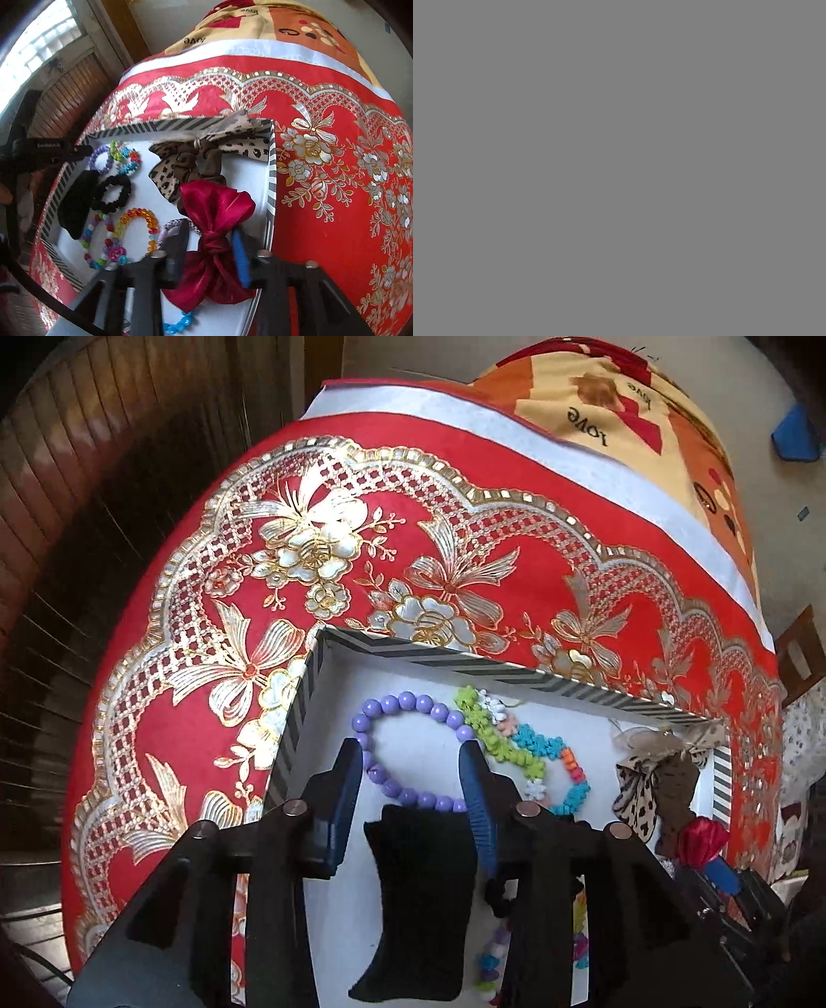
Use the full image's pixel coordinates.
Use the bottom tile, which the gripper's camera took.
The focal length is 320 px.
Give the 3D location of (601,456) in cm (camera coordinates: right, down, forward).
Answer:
(17.7, -20.0, 20.1)

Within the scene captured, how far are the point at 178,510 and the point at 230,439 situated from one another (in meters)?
0.13

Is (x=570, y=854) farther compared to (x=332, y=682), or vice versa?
(x=332, y=682)

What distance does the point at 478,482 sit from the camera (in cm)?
19.7

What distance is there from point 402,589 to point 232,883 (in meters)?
0.17

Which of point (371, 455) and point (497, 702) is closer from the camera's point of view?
point (497, 702)

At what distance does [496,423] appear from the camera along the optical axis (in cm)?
19.5

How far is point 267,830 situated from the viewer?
0.222 feet

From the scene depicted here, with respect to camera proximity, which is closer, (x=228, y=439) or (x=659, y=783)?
(x=659, y=783)

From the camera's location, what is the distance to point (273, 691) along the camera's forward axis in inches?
6.21

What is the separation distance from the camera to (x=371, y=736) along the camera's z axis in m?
0.15

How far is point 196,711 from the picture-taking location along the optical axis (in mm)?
145

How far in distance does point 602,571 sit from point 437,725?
172mm

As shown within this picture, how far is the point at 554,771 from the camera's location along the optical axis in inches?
6.43

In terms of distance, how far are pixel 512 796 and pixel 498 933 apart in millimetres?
115

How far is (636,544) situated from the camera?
204 millimetres

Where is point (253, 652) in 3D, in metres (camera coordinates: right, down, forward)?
(-0.087, -0.012, 0.163)
